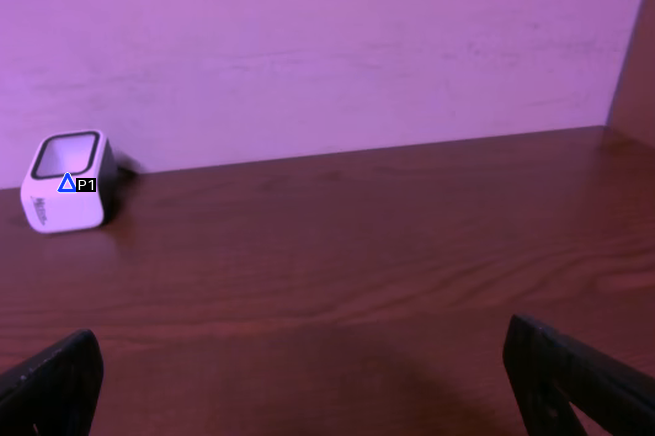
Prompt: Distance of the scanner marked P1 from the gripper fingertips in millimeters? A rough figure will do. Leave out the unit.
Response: 443

